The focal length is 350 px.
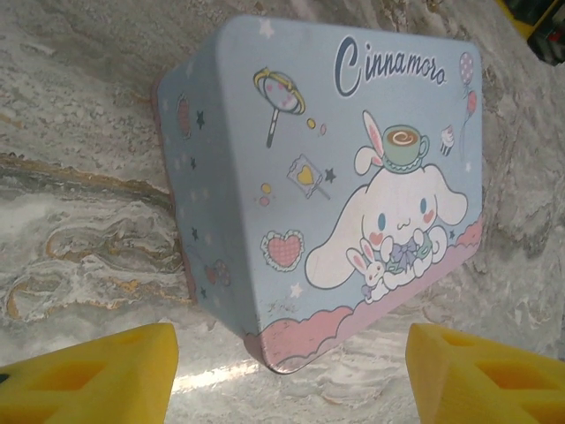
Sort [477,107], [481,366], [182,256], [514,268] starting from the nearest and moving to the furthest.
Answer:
[481,366] → [182,256] → [477,107] → [514,268]

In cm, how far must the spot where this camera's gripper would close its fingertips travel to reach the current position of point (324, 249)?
5.2

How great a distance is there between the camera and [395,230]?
167 mm

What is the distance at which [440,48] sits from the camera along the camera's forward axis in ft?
0.575

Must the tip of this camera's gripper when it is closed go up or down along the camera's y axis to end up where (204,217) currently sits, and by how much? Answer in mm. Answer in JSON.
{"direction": "up", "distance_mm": 32}

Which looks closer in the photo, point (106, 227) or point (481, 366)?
point (481, 366)

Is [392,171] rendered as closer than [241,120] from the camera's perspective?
No

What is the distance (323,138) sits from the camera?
5.21 inches

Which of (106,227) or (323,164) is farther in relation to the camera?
(106,227)

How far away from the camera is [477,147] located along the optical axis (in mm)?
209

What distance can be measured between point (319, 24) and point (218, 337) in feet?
0.545

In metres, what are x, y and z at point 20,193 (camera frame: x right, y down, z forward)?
(-0.103, -0.007, 0.136)

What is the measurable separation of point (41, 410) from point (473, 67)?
236 mm

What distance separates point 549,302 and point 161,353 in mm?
721

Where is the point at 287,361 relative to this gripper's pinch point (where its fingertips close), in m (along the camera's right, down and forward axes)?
(0.001, 0.022, 0.038)

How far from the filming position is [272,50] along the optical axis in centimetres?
11.4

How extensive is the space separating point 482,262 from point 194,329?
365 mm

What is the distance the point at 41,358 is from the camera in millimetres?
72

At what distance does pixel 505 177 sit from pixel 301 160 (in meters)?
0.415

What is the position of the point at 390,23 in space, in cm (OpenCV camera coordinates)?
(8.6, -14.7, 26.9)

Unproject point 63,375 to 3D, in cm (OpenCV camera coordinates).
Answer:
(-4.5, 3.4, 7.1)

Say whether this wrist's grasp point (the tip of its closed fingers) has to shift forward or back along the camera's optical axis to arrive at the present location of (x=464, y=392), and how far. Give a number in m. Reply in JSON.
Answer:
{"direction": "back", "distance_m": 0.028}

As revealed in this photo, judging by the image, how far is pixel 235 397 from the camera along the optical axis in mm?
209

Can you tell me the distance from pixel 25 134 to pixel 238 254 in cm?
9.8

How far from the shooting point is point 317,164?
0.132 meters

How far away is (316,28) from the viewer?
124 mm

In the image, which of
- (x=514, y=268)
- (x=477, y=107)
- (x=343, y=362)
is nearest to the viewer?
(x=477, y=107)
